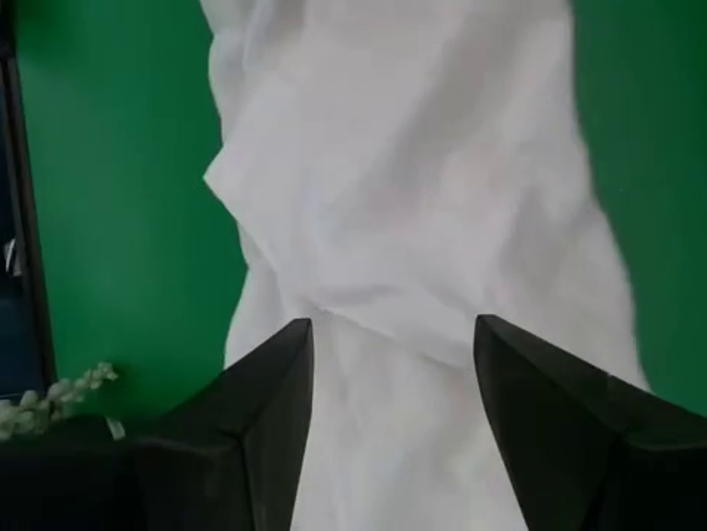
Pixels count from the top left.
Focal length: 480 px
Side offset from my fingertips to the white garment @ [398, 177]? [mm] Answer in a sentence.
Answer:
The arm's lateral step to align the jaws with the white garment @ [398, 177] is 13 millimeters to the right.
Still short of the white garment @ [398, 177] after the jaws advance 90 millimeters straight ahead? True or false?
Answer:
true
